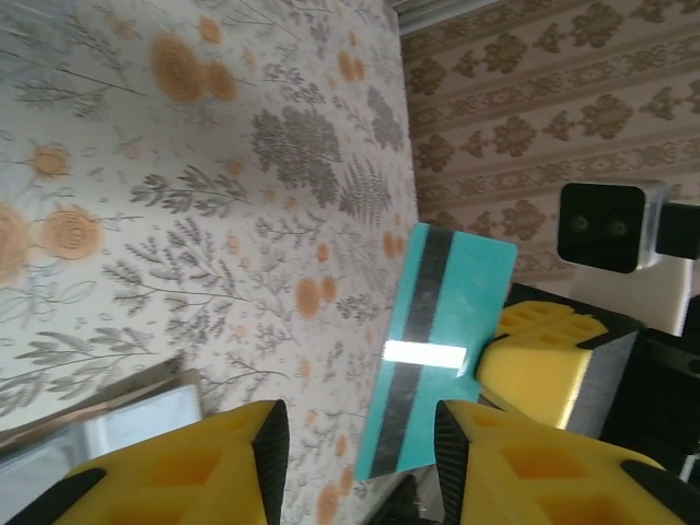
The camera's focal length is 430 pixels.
Prompt: What is the distance between the camera and point (44, 298)?
[a] 0.211 m
[b] 0.108 m
Response: a

Prompt: How much distance separates the camera from point (276, 468)?
[a] 0.084 m
[b] 0.151 m
Response: a

Prompt: How much further from the lens than point (96, 364) is point (328, 295)?
[a] 0.311 m
[b] 0.217 m
Response: b

Prompt: How far is point (456, 185) from me, looking through this camera?
[a] 0.494 m
[b] 0.754 m
[c] 0.212 m
[d] 0.324 m
Response: b

Prompt: how far away is point (328, 295) from point (44, 298)
[a] 1.505 m
[b] 0.270 m
[c] 0.479 m
[d] 0.849 m
Response: b

Prompt: Work out how far point (276, 468) is from point (96, 364).
[a] 0.126 m
[b] 0.194 m
Response: b

Prompt: Next, the distance between point (654, 465) and point (246, 376).
[a] 0.500 m
[b] 0.304 m
[c] 0.821 m
Response: b

Prompt: checking depth order, point (246, 376) or point (654, 465) nearer the camera?
[a] point (246, 376)
[b] point (654, 465)
Response: b

